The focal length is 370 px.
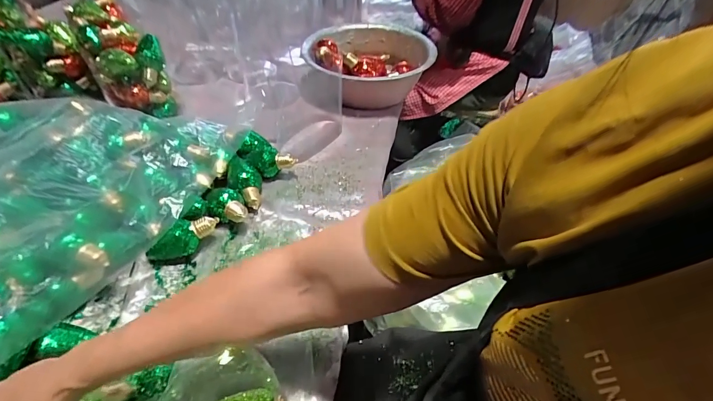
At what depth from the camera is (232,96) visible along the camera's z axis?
86.5 cm

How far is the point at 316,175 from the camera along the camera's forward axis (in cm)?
65.2

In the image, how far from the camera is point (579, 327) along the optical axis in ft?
0.521

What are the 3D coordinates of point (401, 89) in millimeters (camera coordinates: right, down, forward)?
(95, -234, 783)

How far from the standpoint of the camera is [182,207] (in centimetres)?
50.5

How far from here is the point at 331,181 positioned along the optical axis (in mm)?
644

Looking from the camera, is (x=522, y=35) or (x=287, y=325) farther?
(x=522, y=35)

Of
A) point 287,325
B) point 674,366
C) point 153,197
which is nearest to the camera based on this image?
point 674,366

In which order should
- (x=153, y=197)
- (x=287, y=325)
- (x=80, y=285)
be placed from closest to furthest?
(x=287, y=325) < (x=80, y=285) < (x=153, y=197)

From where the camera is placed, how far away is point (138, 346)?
301 mm

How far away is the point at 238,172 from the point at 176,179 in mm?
88

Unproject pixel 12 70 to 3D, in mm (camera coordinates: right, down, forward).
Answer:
(-680, -258, 732)

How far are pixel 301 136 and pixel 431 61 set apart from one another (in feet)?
1.099

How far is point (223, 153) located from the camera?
0.594m

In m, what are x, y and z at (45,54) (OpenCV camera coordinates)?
(-0.612, -0.288, 0.727)

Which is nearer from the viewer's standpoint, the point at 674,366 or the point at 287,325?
the point at 674,366

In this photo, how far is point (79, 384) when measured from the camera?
0.299 metres

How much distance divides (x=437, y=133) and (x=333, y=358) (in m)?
1.676

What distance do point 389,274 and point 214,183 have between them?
42.5cm

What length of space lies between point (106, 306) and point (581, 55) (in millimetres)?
2204

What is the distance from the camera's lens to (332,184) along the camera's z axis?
0.637m

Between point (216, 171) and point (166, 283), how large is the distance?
0.632 feet

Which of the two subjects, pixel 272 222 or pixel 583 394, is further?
pixel 272 222
